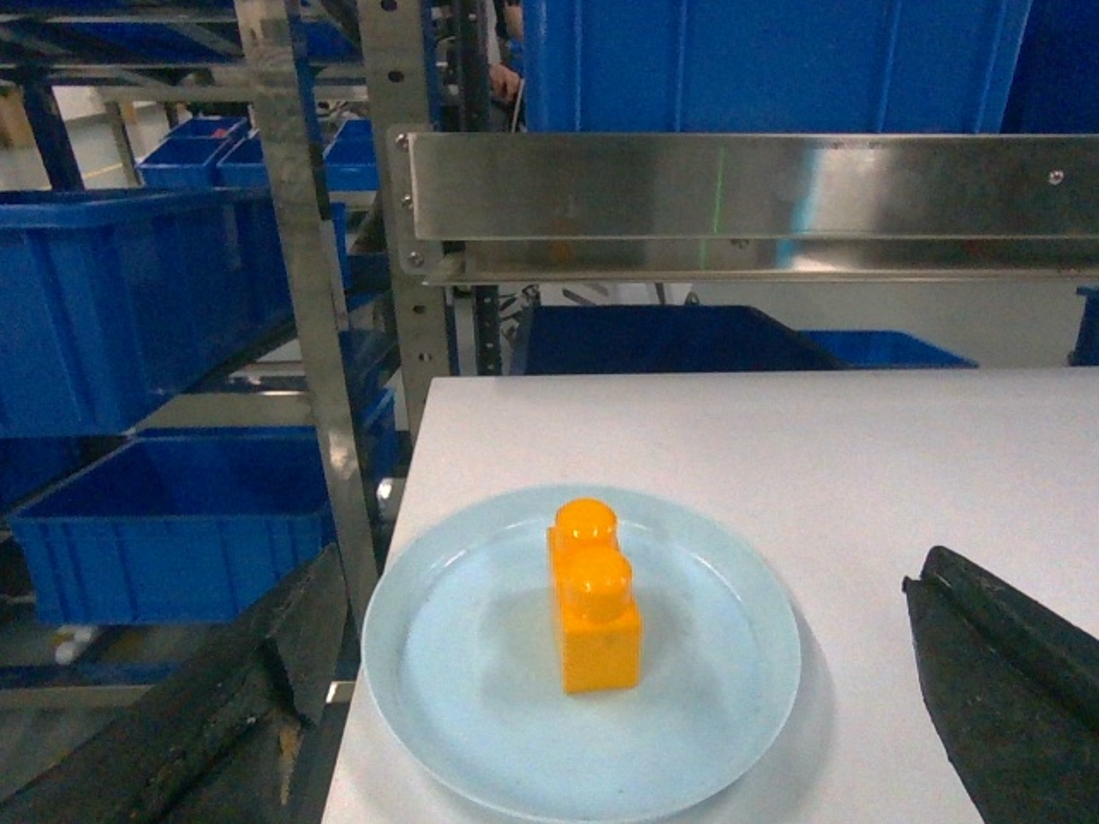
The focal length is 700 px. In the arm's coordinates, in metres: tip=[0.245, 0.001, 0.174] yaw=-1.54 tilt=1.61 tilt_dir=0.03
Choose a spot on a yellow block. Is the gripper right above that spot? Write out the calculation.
Yellow block: pixel (593, 601)
Going straight down, the gripper lands: below the picture
Error right in the picture ~ 0.005 m
Error up in the picture ~ 0.117 m
Picture right, in the arm's axes = (cos(yaw), sin(yaw)) = (cos(-1.54), sin(-1.54)) = (0.031, -1.000)
Picture up, in the arm's axes = (-sin(yaw), cos(yaw)) = (1.000, 0.031)
Move = error right * picture right + error up * picture up = 0.005 * (0.031, -1.000) + 0.117 * (1.000, 0.031) = (0.117, -0.001) m
Goal = tip + move = (0.245, 0.001) + (0.117, -0.001) = (0.362, 0.000) m
Length of the move = sqrt(0.117**2 + (-0.001)**2) = 0.117 m
Lined up (within 0.02 m)? 0.117 >= 0.02, so no
